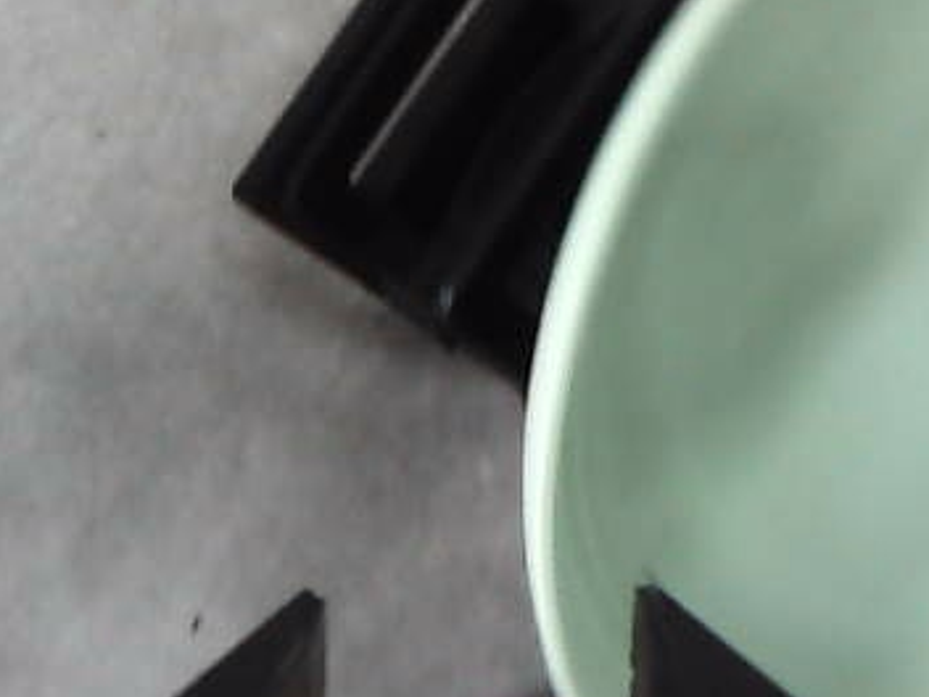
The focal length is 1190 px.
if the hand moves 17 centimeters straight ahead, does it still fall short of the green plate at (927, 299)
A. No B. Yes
A
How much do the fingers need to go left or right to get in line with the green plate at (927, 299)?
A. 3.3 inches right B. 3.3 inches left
A
